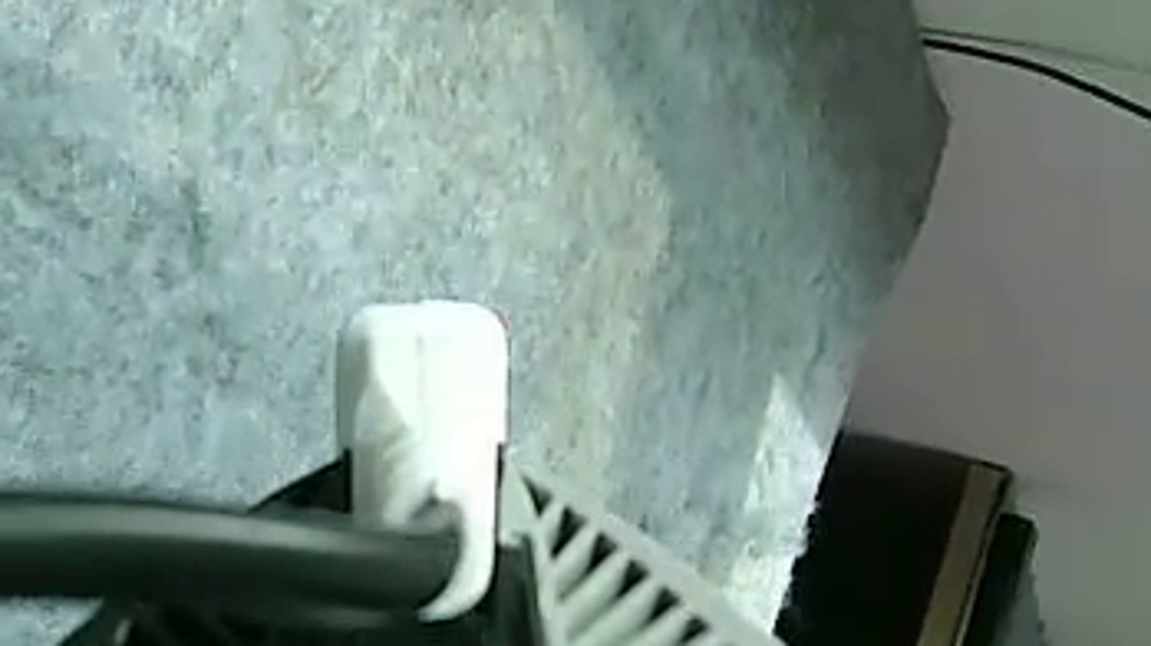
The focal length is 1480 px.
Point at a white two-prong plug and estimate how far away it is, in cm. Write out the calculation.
Pixel: (427, 410)
Edges: (351, 461), (502, 461)
Span in the image = 502 − 351 = 151 px
Physical span ≈ 1.2 cm
Distance = focal length × physical span ÷ span in the image = 1480 × 1.2 ÷ 151 = 11.8 cm
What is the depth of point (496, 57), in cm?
35.4
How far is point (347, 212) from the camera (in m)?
0.309
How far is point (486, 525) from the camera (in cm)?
11.6
